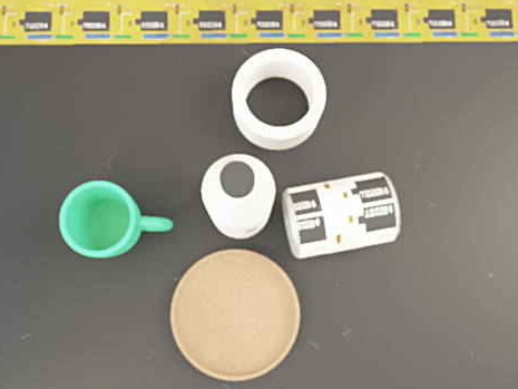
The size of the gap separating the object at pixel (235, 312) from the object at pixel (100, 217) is 48mm.
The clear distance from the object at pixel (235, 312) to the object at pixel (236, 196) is 14mm.
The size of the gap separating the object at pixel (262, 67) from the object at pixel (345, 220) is 53mm.
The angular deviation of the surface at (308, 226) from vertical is 75 deg.
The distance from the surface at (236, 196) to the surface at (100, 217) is 229mm.
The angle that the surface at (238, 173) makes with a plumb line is 90 deg.
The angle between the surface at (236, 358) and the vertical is 90 deg.
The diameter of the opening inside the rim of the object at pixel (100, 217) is 66mm.
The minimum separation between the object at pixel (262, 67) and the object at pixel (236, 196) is 43mm.
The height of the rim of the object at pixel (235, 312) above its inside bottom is 9mm.
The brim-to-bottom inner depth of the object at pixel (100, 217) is 61mm.
